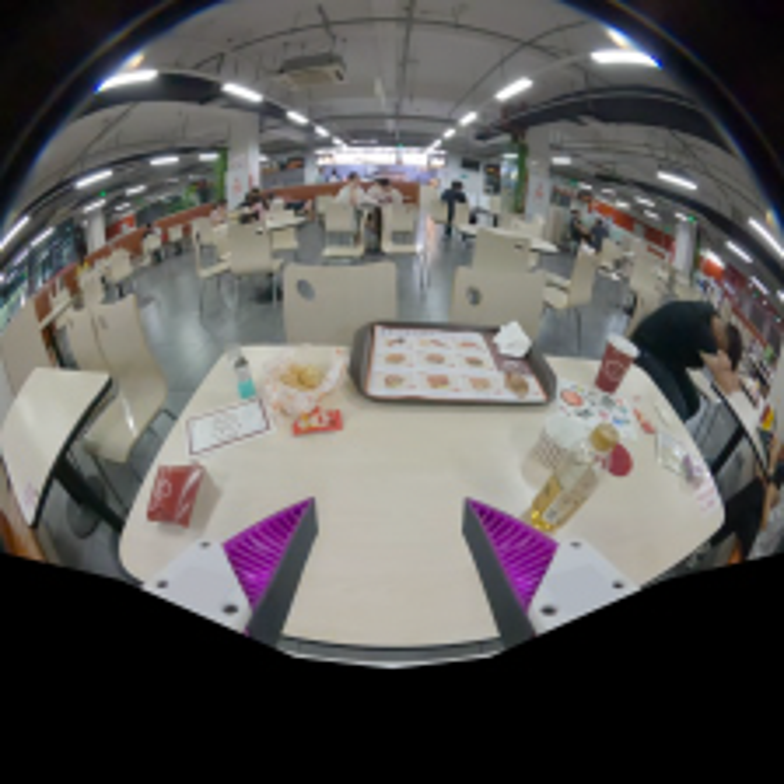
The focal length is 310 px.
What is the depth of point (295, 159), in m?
5.28
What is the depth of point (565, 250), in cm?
516.6
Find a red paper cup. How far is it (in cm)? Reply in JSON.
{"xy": [617, 362], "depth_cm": 55.5}
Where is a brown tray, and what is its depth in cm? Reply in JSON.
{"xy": [362, 341], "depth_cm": 68.0}
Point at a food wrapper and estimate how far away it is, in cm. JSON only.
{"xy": [285, 397], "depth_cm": 49.6}
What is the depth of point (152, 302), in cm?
283.9
